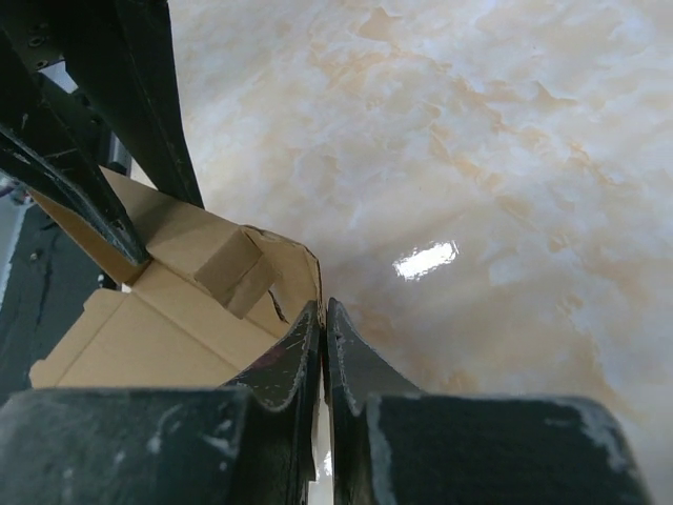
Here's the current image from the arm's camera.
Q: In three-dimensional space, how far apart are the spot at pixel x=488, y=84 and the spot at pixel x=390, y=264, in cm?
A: 12.2 centimeters
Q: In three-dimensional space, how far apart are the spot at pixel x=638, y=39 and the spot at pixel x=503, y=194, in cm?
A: 10.8 centimeters
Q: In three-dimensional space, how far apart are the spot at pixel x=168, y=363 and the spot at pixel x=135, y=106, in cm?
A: 13.6 centimeters
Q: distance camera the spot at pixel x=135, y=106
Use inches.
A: 5.3 inches
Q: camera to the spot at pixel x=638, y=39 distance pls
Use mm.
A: 210 millimeters
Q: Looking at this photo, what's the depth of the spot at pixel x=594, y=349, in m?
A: 0.162 meters
